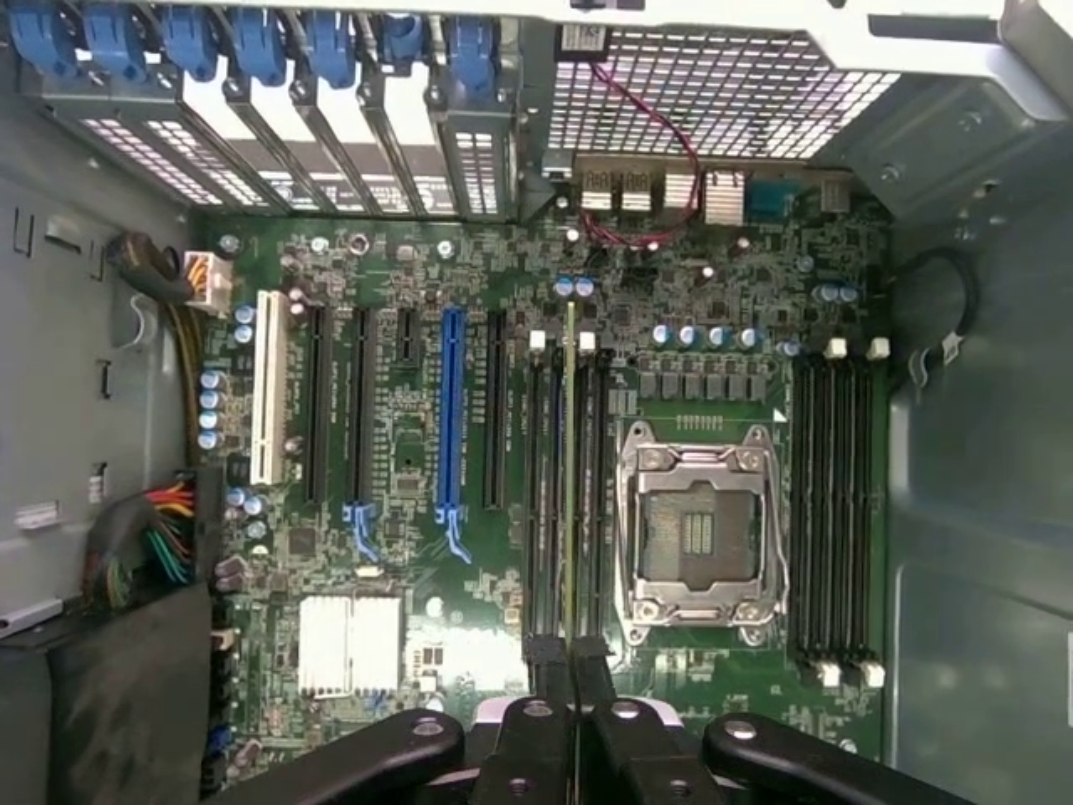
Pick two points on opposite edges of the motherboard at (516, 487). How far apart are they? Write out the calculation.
Actual size ≈ 30.5 cm
Endpoints: (229, 498), (882, 475)
Apparent size = √((882 - 229)² + (498 - 475)²) = 653 px
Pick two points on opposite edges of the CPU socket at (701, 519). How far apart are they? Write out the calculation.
Actual size ≈ 8.3 cm
Endpoints: (701, 445), (701, 624)
Apparent size = 624 - 445 = 179 px
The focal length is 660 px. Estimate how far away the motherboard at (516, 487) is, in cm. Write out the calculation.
Distance from the camera = focal length × actual size / apparent size = 660 × 30.5 / 653 = 30.8 cm
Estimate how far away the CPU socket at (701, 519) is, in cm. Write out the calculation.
Distance from the camera = focal length × actual size / apparent size = 660 × 8.3 / 179 = 30.6 cm
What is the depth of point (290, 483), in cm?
30.6
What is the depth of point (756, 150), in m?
0.27
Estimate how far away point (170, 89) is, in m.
0.20
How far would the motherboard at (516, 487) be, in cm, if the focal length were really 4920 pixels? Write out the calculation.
Distance from the camera = focal length × actual size / apparent size = 4920 × 30.5 / 653 = 229.8 cm
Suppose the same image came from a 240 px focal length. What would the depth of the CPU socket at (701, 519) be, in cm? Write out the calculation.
Distance from the camera = focal length × actual size / apparent size = 240 × 8.3 / 179 = 11.1 cm
